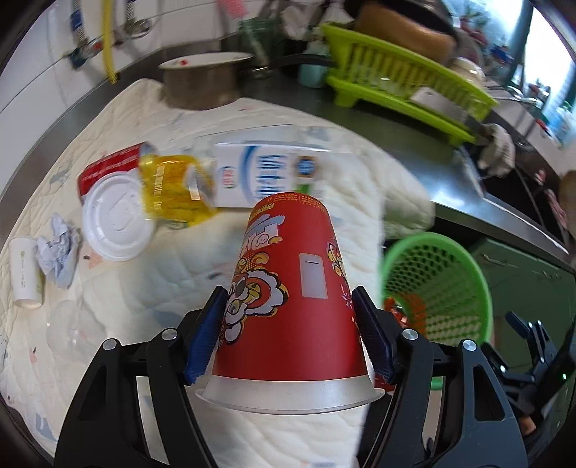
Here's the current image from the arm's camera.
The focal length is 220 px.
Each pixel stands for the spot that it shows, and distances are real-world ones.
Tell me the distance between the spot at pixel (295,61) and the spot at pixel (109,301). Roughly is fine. Approximately 18 inches.
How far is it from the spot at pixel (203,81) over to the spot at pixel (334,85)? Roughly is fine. My estimate is 10 inches.
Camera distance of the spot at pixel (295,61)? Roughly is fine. It's about 13 inches away.
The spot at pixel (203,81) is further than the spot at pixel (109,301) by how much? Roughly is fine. By about 5 inches.
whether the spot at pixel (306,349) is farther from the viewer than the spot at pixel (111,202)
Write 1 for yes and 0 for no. 0
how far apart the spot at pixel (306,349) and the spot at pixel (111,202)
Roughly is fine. I get 10 inches.
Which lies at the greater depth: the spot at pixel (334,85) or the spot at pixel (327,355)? The spot at pixel (334,85) is the more distant one.
